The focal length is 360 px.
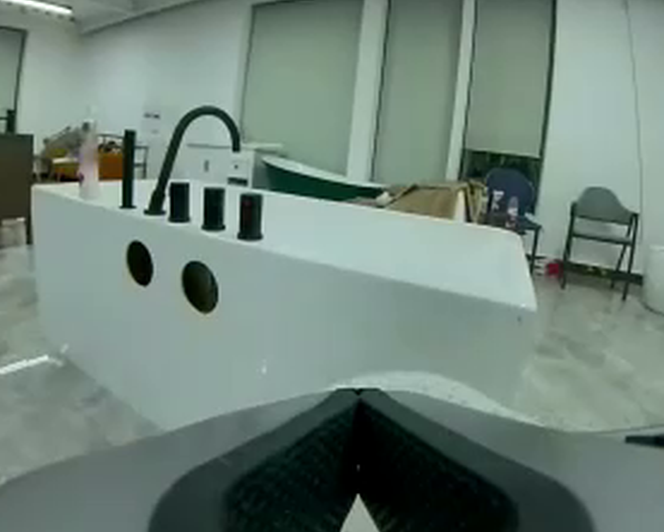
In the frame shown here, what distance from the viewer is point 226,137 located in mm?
4165

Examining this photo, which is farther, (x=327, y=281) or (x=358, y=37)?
(x=358, y=37)

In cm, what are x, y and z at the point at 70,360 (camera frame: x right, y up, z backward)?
(-90.8, -35.4, -112.8)

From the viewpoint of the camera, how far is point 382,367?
22.45 inches

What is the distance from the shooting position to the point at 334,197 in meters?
3.050

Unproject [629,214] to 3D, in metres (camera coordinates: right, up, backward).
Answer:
(2.308, 0.333, -2.299)

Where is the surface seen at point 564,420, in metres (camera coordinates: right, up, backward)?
(0.755, -0.536, -1.049)

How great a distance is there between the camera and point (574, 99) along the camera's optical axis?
255.0 centimetres

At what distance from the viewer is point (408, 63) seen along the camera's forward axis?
10.601 feet

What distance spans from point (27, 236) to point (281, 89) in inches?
116.58

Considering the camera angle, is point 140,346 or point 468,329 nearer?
point 468,329

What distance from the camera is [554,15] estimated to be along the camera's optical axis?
8.055 ft

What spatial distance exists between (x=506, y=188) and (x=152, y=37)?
526.7 cm

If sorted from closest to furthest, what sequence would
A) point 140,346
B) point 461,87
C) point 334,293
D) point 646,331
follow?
point 334,293 < point 140,346 < point 646,331 < point 461,87

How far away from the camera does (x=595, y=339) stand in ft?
5.363

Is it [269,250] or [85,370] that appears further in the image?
[85,370]

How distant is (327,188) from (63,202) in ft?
7.531

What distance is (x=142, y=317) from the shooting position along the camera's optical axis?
2.751 feet

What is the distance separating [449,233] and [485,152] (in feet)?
8.774

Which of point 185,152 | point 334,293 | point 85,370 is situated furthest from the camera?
point 185,152

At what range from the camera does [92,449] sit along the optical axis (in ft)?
2.647

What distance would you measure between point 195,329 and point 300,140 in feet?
11.456

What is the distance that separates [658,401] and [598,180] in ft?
7.427
